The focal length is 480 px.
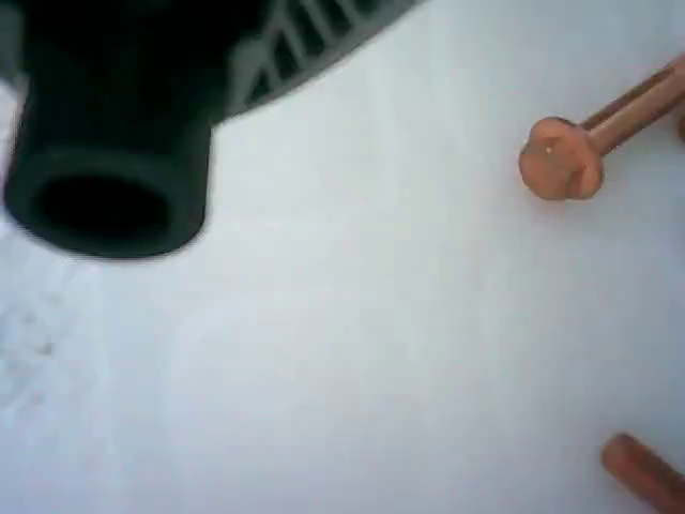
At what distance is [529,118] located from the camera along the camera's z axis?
220mm

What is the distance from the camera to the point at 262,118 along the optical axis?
0.736ft

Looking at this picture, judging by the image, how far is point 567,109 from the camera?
0.218 metres
